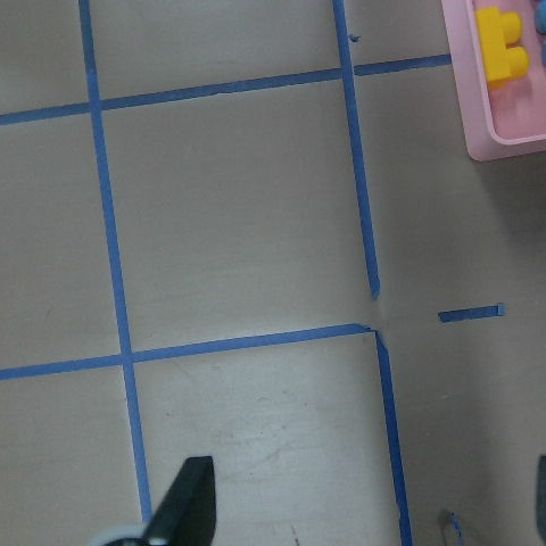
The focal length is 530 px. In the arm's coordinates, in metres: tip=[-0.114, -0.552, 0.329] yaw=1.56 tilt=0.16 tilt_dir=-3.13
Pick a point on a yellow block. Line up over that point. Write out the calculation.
Yellow block: at (506, 63)
Going straight down, the gripper lands at: (357, 352)
Gap right in the image ≈ 0.134 m
Gap up in the image ≈ 0.251 m
Image right, in the arm's axes = (cos(yaw), sin(yaw)) = (cos(1.56), sin(1.56)) = (0.011, 1.000)
Image up, in the arm's axes = (-sin(yaw), cos(yaw)) = (-1.000, 0.011)
Move = gap right * image right + gap up * image up = 0.134 * (0.011, 1.000) + 0.251 * (-1.000, 0.011) = (-0.250, 0.137) m
Target = tip + move = (-0.114, -0.552) + (-0.250, 0.137) = (-0.364, -0.415) m
Distance to move = sqrt((-0.250)^2 + 0.137^2) = 0.285 m
Lined up before the move (within 0.02 m)? 0.285 >= 0.02, so no
